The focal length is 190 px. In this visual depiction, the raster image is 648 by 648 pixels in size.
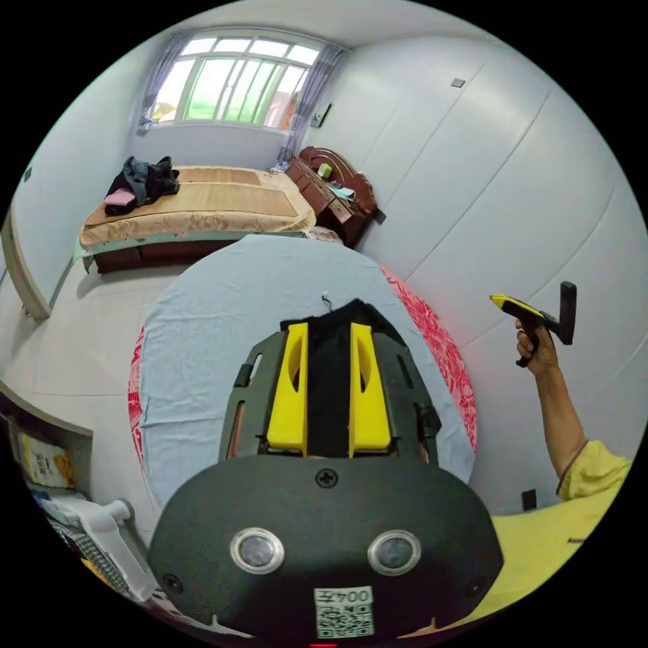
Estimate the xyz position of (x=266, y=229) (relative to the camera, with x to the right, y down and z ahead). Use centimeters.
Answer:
(-49.0, -81.4, 135.6)

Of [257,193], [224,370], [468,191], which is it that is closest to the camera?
[224,370]

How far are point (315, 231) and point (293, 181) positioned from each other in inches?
43.48

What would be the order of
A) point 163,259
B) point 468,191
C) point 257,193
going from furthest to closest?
point 257,193, point 163,259, point 468,191

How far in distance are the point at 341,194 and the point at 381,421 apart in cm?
166.5

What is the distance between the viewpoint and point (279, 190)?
1.721m

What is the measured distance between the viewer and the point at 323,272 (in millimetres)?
709

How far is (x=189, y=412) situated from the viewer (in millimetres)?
307

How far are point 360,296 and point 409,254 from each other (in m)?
0.565

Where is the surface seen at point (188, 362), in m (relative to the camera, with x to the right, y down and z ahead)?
(-0.310, 0.069, 0.357)

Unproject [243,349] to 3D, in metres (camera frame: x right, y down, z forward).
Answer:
(-0.201, 0.044, 0.429)

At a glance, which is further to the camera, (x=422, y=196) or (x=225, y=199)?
(x=225, y=199)

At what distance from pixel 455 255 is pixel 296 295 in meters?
0.810

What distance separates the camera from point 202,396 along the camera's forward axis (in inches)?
13.23

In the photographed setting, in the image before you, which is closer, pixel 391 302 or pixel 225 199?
pixel 391 302

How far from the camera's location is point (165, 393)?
0.300 meters

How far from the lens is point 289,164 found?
2.005m

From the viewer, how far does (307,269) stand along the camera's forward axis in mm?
682

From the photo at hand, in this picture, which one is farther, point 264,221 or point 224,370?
point 264,221

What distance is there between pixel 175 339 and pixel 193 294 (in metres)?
0.142

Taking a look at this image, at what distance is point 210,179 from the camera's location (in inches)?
55.07

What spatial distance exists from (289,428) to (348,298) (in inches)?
24.87

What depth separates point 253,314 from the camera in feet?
1.617
